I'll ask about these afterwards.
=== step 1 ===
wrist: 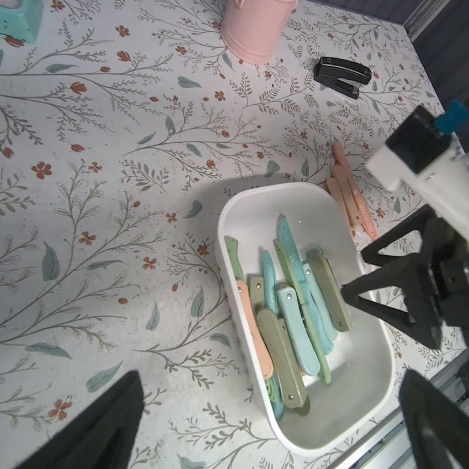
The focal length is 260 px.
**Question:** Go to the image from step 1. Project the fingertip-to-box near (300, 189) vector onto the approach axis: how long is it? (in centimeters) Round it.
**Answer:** 25

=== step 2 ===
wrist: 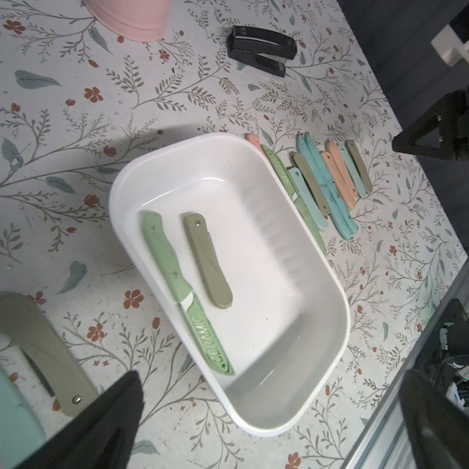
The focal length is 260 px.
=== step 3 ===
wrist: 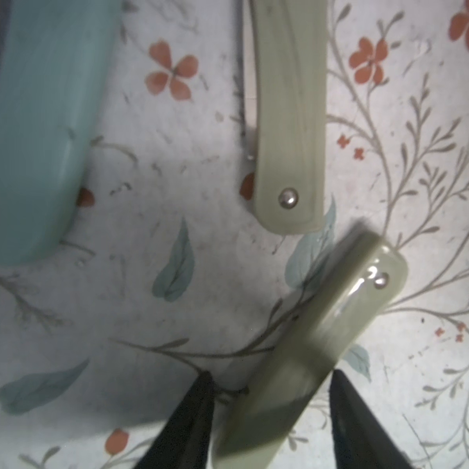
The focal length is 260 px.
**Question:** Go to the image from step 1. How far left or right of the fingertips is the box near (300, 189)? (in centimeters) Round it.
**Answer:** right by 4

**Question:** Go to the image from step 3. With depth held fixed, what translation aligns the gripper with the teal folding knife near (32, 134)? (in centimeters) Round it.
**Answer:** left by 6, up by 8

